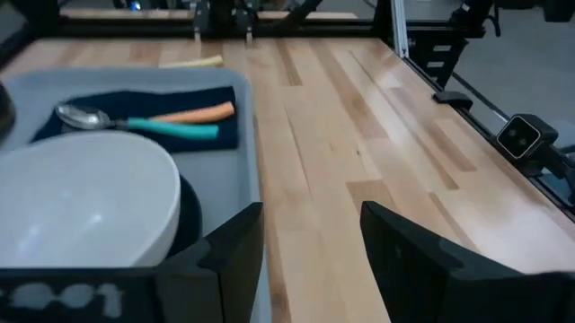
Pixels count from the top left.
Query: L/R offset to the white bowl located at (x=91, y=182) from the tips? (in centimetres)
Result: 18 cm to the left
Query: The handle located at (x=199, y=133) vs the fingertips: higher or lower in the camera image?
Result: higher
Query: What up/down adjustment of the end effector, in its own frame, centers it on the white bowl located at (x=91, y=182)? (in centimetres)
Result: 4 cm down
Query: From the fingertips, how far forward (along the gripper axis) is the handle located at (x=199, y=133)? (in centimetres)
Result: 25 cm
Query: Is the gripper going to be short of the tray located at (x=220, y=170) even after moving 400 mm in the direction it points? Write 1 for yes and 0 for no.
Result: 0
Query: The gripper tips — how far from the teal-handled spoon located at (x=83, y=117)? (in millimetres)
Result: 371 mm
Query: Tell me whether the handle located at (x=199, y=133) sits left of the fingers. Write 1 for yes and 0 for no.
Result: 1
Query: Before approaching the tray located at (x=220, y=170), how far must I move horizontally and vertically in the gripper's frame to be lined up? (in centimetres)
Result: 9 cm to the left; 6 cm down
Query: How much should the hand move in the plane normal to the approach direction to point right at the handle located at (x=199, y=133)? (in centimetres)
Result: 12 cm to the left; 3 cm down
